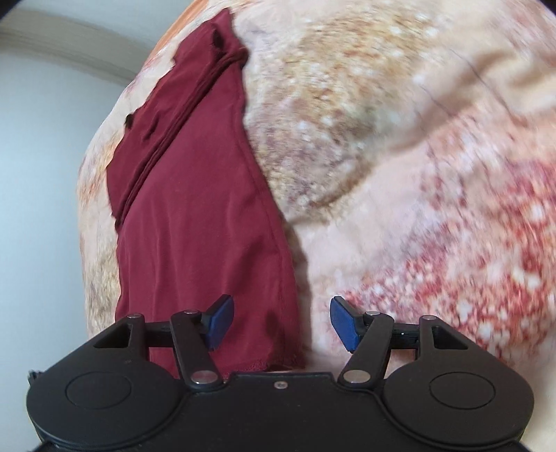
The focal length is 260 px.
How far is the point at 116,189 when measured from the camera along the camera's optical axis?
429 millimetres

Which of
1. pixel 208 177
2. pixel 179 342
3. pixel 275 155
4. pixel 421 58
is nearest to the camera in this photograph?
pixel 179 342

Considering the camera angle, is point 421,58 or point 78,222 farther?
point 78,222

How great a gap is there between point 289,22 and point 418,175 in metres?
0.205

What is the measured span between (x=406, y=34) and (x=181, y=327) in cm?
21.8

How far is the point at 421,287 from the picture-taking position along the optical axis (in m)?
0.139

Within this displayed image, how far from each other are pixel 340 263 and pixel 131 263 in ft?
1.013

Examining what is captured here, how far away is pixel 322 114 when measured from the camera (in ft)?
0.595

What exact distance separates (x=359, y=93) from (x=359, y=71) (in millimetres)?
18

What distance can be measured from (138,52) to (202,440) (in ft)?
9.238

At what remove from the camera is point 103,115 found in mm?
1717

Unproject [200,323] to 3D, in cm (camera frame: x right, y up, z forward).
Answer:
(-3.3, -3.4, 9.7)

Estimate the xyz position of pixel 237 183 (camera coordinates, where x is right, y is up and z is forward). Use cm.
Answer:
(-3.8, 4.7, 21.3)

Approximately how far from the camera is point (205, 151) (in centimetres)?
24.0

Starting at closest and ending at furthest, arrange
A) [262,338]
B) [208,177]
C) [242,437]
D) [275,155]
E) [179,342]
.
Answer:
1. [242,437]
2. [179,342]
3. [262,338]
4. [275,155]
5. [208,177]

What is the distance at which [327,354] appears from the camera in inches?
6.73

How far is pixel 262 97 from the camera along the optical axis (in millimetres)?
204

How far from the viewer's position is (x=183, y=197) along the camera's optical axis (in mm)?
254

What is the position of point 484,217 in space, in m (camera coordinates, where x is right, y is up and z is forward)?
(0.119, 0.013, 0.119)

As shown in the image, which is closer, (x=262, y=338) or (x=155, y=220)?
(x=262, y=338)

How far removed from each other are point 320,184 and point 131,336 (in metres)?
0.164

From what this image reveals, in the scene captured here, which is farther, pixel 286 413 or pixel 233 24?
pixel 233 24

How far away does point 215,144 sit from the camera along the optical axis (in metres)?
0.232
